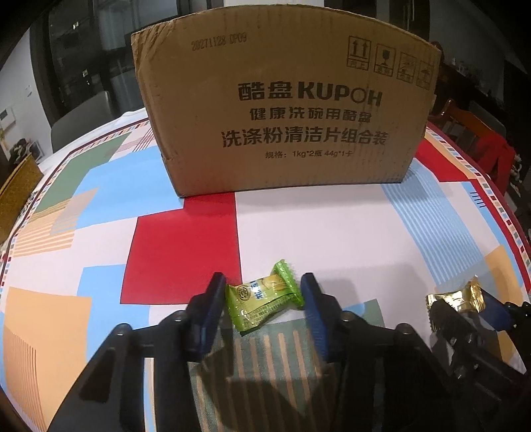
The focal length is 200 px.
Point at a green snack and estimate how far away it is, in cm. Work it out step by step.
Position in the image: (251, 302)
Edge pixels: (228, 311), (295, 281)
Span in the image = sqrt((295 - 228)^2 + (311 - 281)^2) = 73 px
Physical span ≈ 4.3 cm
Depth = focal length * physical span / span in the image = 200 * 4.3 / 73 = 11.8 cm
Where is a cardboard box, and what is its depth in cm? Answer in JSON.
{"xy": [277, 95], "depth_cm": 11.1}
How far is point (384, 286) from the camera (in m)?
0.119
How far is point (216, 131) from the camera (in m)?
0.129
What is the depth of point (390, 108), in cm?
11.5
